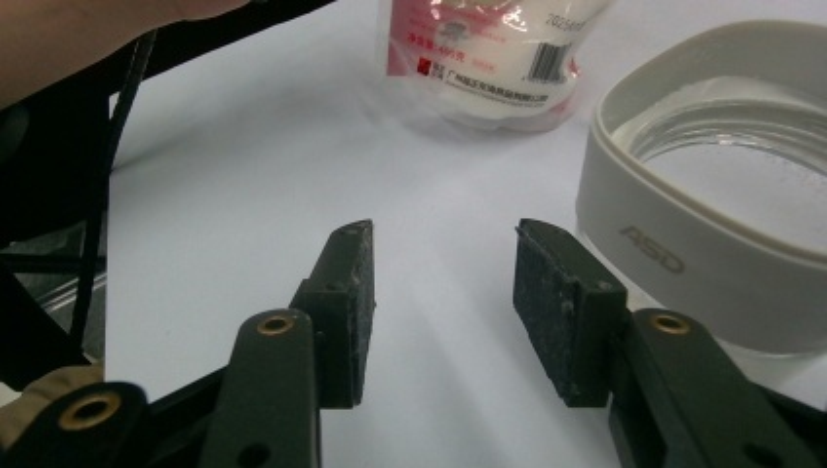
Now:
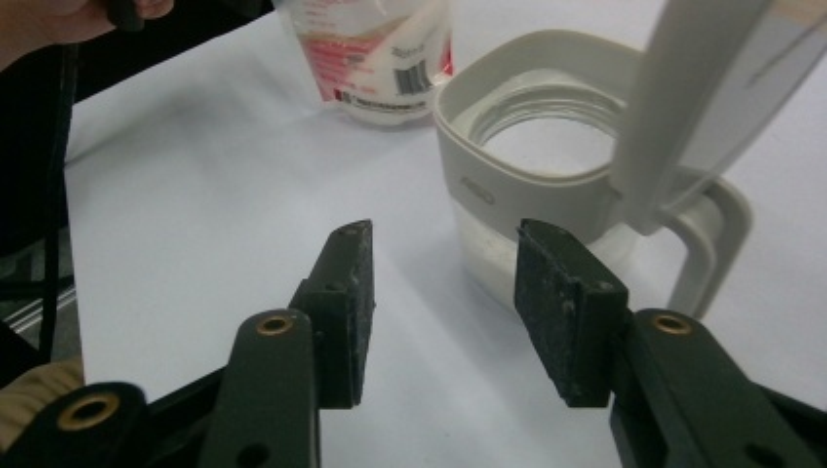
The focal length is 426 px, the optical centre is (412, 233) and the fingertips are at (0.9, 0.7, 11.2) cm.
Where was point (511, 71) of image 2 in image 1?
[693, 75]
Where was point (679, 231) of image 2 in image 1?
out of view
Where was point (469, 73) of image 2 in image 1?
[641, 72]
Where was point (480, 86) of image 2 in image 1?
[648, 93]
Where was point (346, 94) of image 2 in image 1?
[439, 67]
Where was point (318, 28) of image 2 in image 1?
out of view
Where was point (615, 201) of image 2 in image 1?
out of view
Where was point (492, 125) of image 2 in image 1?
[656, 145]
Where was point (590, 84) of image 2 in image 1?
[809, 102]
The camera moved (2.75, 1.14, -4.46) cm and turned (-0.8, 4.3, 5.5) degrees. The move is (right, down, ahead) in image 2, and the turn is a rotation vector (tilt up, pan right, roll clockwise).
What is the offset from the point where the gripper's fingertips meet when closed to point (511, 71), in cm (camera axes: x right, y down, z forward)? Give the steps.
In image 1: (693, 75)
Lens distortion: small
With the camera's turn undone = (693, 75) rotated by (0.8, -4.3, -5.5) degrees = (635, 51)
Shift in x = 635 - 511 = 124 px
Pixels from centre = 635 - 412 = 223 px
Depth = (focal length × move right - pixels from centre × move ahead) / shift = (426 × 2.75 - 223 × (-4.46)) / 124 = (1171.5 - (-994.58)) / 124 = 2166.08 / 124 = 17.5 cm
Right of the camera = (x - centre x) × depth / focal length = (511 - 412) × 17.5 / 426 = 4.1 cm
Down from the camera = (y - centre y) × depth / focal length = (71 - 233) × 17.5 / 426 = -6.7 cm
From the fingertips = (right, down, depth) - fingertips = (4.1, -6.7, 17.5) - (0.9, 0.7, 11.2) = (3.2, -7.4, 6.3) cm
Between the fingers? no
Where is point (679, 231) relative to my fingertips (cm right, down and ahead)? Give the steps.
In image 1: out of view, so can't triangulate
Depth ≈ 12.5 cm
Right of the camera = (x - centre x) × depth / focal length = (679 - 412) × 12.5 / 426 = 7.8 cm
Down from the camera = (y - centre y) × depth / focal length = (231 - 233) × 12.5 / 426 = -0.1 cm
From the fingertips = (right, down, depth) - fingertips = (7.8, -0.1, 12.5) - (0.9, 0.7, 11.2) = (6.9, -0.8, 1.3) cm
Between the fingers? no
